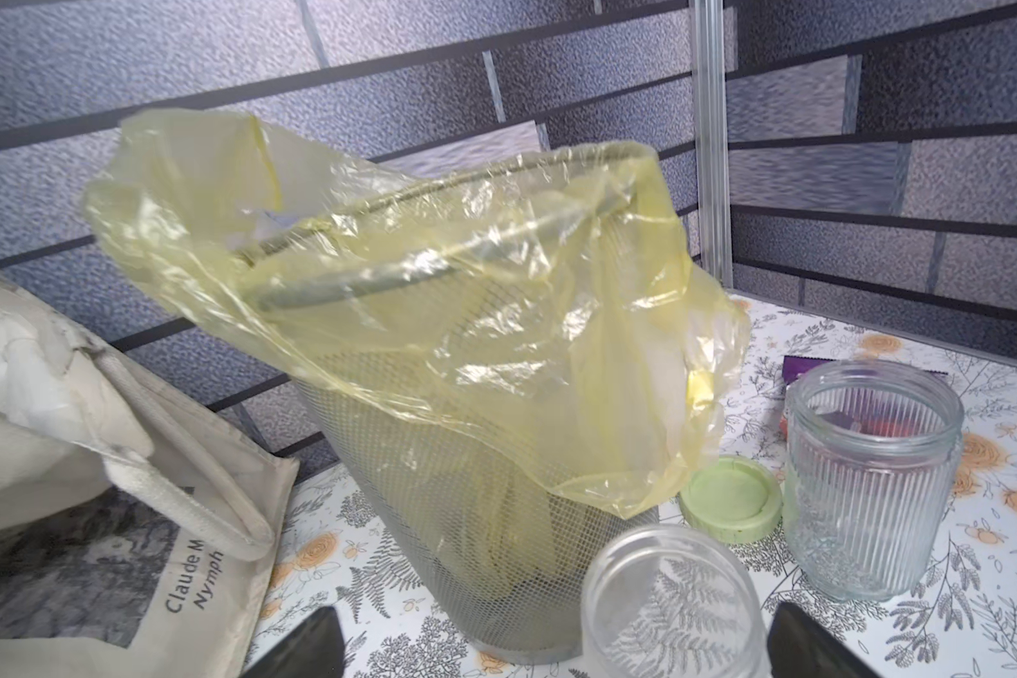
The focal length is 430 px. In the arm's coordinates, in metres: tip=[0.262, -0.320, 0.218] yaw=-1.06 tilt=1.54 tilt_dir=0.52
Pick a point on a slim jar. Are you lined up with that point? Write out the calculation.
Slim jar: pixel (876, 417)
Spot straight below the gripper: below the picture
Error right in the picture ≈ 0.177 m
Error up in the picture ≈ 0.156 m
Picture right, in the arm's axes = (cos(yaw), sin(yaw)) = (cos(-1.06), sin(-1.06)) = (0.489, -0.872)
Picture up, in the arm's axes = (-sin(yaw), cos(yaw)) = (0.872, 0.489)
Move = error right · picture right + error up · picture up = 0.177 · (0.489, -0.872) + 0.156 · (0.872, 0.489) = (0.223, -0.078) m
Target = tip + move = (0.262, -0.320) + (0.223, -0.078) = (0.485, -0.398) m
Length of the move = √(0.223² + (-0.078)²) = 0.236 m
Lined up (within 0.02 m)? 0.236 ≥ 0.02, so no
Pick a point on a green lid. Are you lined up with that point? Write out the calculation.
Green lid: pixel (730, 495)
Spot straight below the gripper: below the picture
Error right in the picture ≈ 0.110 m
Error up in the picture ≈ 0.215 m
Picture right, in the arm's axes = (cos(yaw), sin(yaw)) = (cos(-1.06), sin(-1.06)) = (0.489, -0.872)
Picture up, in the arm's axes = (-sin(yaw), cos(yaw)) = (0.872, 0.489)
Move = error right · picture right + error up · picture up = 0.110 · (0.489, -0.872) + 0.215 · (0.872, 0.489) = (0.241, 0.009) m
Target = tip + move = (0.262, -0.320) + (0.241, 0.009) = (0.503, -0.311) m
Length of the move = √(0.241² + 0.009²) = 0.241 m
Lined up (within 0.02 m)? 0.241 ≥ 0.02, so no
